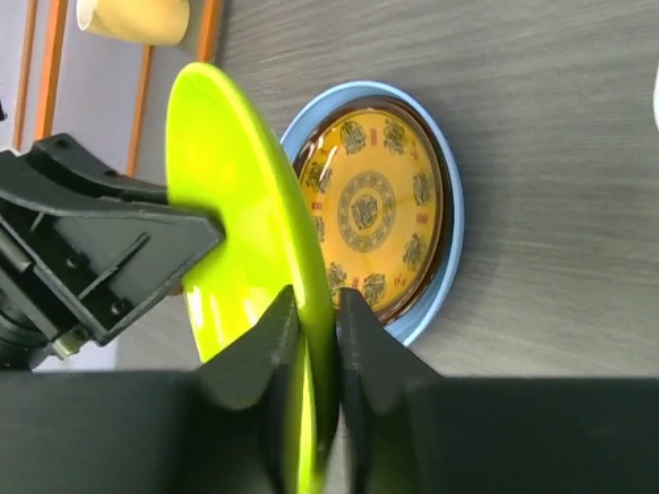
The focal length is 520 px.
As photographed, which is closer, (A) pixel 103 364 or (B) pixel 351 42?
(B) pixel 351 42

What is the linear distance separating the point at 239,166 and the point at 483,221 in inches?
6.43

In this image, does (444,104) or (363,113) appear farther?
(363,113)

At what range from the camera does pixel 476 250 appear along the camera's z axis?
0.301 metres

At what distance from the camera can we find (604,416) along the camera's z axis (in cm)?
3.3

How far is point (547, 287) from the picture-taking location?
268 mm

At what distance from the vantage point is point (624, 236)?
9.49 inches

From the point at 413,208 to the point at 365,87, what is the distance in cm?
8.9

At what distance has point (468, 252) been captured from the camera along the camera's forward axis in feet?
1.004

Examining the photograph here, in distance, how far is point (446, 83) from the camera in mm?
324

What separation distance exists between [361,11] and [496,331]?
0.837 feet

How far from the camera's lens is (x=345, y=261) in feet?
1.182

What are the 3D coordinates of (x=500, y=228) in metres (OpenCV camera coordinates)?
(0.097, -0.011, 0.291)

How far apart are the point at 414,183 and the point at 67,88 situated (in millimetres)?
528

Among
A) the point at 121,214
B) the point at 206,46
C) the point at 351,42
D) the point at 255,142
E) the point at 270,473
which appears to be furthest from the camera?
the point at 206,46

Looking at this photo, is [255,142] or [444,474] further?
[255,142]

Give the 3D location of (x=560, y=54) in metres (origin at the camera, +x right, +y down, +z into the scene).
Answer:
(0.122, -0.102, 0.268)

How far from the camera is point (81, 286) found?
0.232 m

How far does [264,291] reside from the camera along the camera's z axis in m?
0.200

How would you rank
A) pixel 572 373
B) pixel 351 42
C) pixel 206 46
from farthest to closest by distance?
pixel 206 46 > pixel 351 42 > pixel 572 373

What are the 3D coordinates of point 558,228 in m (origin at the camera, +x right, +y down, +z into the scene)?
(0.118, -0.010, 0.265)

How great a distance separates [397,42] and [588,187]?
0.173 m

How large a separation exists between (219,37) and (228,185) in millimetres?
407
